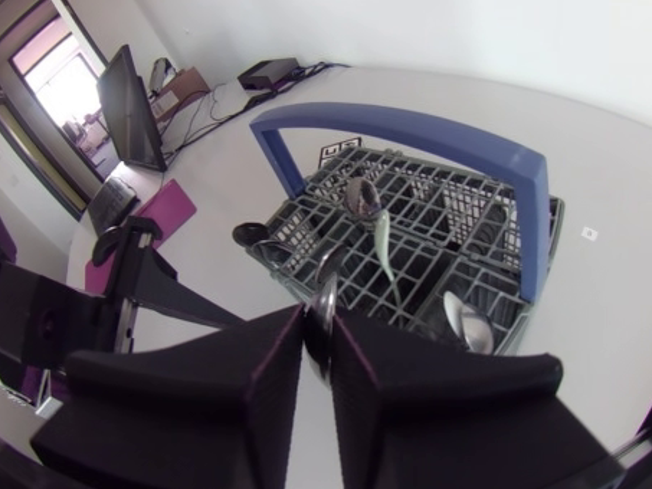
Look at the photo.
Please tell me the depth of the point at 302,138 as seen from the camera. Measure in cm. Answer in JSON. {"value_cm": 62.2}
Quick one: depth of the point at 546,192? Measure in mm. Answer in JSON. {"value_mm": 109}
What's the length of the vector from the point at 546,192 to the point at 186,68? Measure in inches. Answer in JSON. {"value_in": 98.1}
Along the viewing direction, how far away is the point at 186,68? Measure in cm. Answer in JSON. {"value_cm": 196.5}
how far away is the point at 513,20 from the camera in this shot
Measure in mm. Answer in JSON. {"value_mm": 381}
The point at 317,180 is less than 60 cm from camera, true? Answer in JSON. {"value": true}
